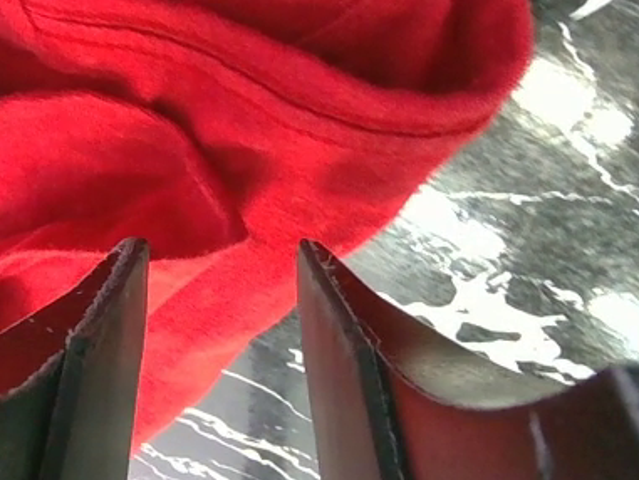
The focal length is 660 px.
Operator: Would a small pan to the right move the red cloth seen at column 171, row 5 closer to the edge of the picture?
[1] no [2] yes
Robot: [2]
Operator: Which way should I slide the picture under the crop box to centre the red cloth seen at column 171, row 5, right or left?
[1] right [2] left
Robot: [1]
